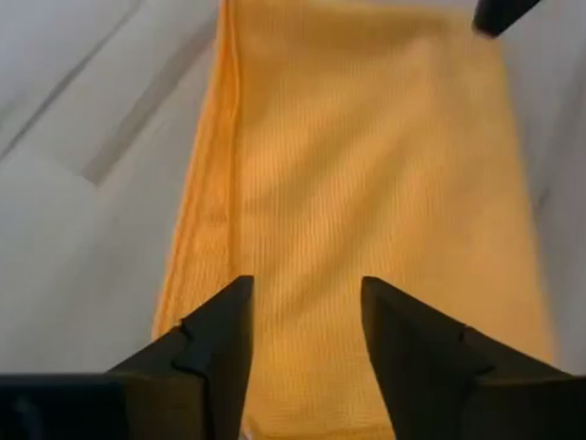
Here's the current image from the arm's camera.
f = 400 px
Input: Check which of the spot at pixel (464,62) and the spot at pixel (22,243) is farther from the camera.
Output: The spot at pixel (464,62).
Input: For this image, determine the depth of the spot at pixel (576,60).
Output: 21.2 cm.
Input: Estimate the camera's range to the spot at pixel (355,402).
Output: 14.8 cm.
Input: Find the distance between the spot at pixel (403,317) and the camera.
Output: 7.9 cm.
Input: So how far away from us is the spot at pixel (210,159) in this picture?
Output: 17.0 cm.
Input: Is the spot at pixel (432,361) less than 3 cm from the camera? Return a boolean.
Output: False
